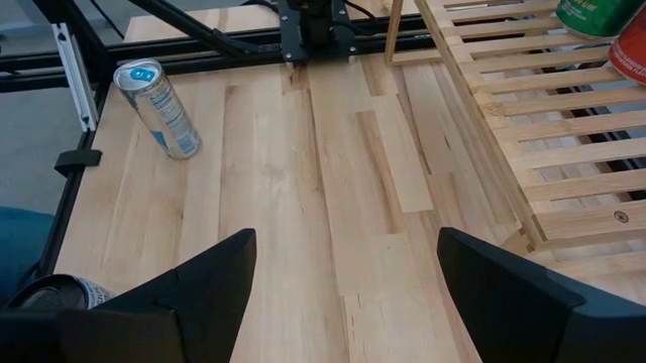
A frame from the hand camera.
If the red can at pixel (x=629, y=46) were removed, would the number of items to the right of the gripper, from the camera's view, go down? Yes.
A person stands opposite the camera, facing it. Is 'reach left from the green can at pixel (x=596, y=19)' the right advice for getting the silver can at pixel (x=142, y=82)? No.
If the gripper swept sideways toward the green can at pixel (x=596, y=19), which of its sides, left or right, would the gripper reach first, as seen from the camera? Left.
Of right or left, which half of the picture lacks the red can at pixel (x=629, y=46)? Left.
